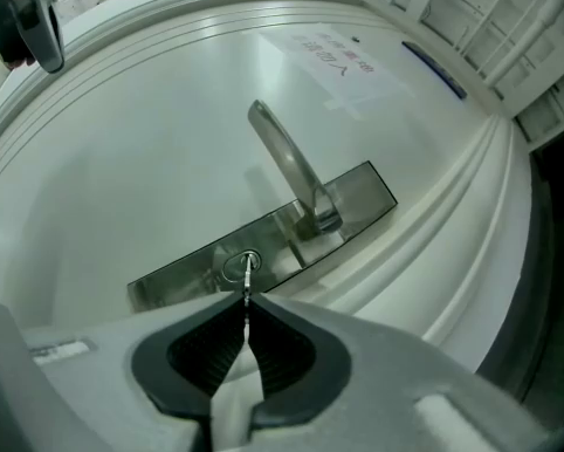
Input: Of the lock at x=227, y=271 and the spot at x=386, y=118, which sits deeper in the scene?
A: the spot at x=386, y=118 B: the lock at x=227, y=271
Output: A: the spot at x=386, y=118
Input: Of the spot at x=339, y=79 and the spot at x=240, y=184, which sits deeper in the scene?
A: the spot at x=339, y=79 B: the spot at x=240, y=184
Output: A: the spot at x=339, y=79
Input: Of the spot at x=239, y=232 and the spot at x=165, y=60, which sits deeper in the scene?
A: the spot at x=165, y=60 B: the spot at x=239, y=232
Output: A: the spot at x=165, y=60
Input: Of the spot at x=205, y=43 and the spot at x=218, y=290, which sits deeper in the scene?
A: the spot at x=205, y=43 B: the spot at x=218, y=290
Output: A: the spot at x=205, y=43
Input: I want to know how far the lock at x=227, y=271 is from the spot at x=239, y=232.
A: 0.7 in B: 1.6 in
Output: B: 1.6 in
